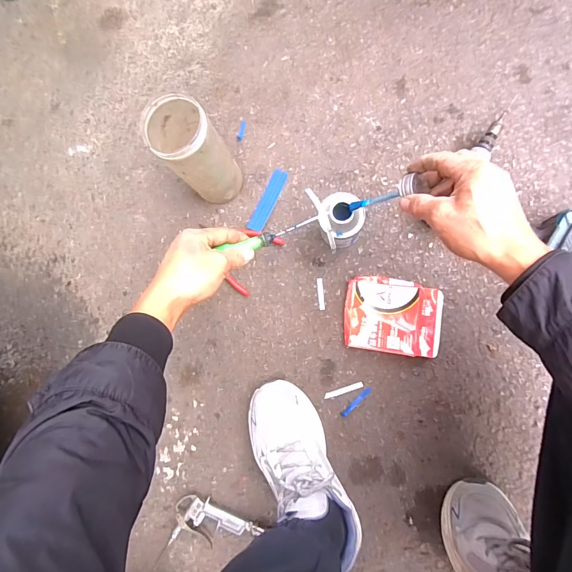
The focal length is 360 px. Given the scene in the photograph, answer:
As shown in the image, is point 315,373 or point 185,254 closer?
point 185,254

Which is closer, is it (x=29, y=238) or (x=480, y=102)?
(x=480, y=102)

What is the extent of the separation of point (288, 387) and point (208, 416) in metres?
0.16

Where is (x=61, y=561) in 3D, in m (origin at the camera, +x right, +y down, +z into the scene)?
(-0.112, 0.138, 0.178)

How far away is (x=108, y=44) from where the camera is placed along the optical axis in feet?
2.23

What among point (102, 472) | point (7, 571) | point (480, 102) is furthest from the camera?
point (480, 102)

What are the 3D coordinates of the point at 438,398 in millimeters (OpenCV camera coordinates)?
(243, 180, 566)

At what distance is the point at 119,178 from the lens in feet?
2.17

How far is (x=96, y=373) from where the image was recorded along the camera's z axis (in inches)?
10.03

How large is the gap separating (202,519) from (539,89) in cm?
89.5

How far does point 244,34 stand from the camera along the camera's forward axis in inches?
25.39

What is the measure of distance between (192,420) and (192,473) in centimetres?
8.8

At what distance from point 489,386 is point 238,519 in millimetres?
457

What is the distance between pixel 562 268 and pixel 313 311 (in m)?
0.37

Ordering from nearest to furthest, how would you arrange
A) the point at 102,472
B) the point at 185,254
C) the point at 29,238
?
the point at 102,472 → the point at 185,254 → the point at 29,238

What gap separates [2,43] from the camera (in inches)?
27.92

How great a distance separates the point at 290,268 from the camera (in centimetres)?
61.2

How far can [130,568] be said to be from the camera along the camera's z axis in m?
0.60

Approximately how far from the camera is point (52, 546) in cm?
17.9

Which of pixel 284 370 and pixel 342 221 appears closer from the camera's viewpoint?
pixel 342 221

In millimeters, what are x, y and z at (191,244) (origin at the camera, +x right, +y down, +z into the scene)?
(-101, -45, 382)

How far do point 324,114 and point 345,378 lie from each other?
0.46 meters

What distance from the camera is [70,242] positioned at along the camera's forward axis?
26.25 inches
